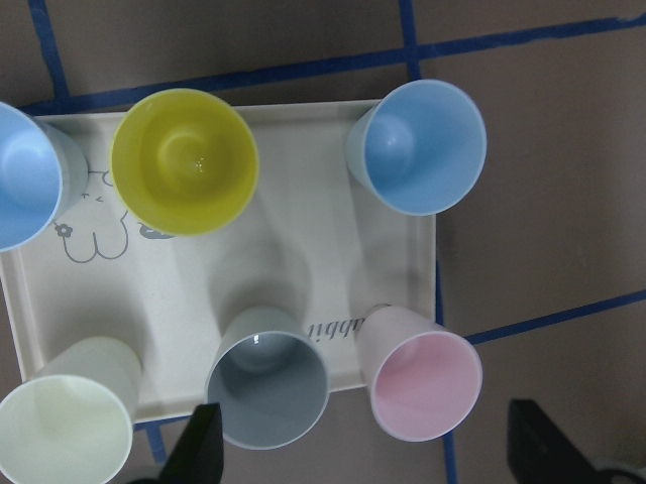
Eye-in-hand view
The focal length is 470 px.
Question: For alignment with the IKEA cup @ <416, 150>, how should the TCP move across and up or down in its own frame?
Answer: 5.2 cm to the right; 10.4 cm up

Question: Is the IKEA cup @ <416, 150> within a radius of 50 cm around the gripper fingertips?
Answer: yes

